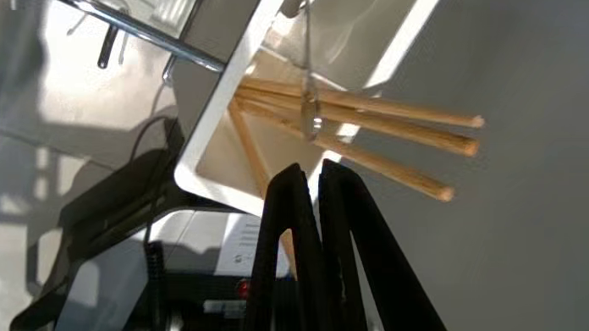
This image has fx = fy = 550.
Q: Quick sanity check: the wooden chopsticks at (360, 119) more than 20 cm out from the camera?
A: yes
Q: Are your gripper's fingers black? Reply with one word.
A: Yes
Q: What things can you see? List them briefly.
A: Wooden sticks, a white-edged container, a metal rod, black gripper fingers
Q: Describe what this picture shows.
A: Your black gripper fingers point toward a light-coloured container with several wooden sticks poking out of it, with a metal rod and some dark equipment off to the left.
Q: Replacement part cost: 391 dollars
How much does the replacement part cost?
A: The replacement part costs 391 dollars.
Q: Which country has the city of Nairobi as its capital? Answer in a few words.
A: Kenya
